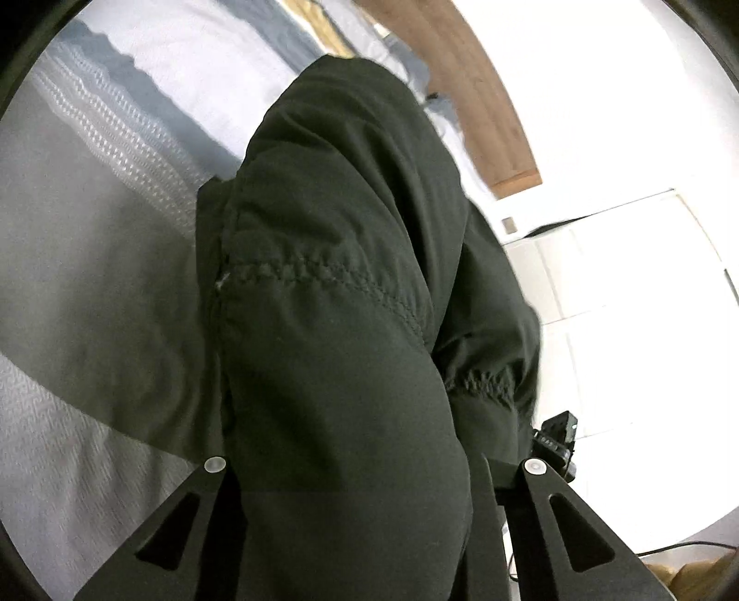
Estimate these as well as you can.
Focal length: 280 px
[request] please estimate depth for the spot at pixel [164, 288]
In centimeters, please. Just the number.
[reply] 13.2
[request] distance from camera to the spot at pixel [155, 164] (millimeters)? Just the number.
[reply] 160
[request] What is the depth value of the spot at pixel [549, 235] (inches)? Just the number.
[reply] 69.0
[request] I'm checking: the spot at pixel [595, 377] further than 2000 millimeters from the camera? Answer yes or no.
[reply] No
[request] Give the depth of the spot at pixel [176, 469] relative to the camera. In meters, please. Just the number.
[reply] 0.110
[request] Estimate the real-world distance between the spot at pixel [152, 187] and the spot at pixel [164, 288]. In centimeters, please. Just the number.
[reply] 10.7
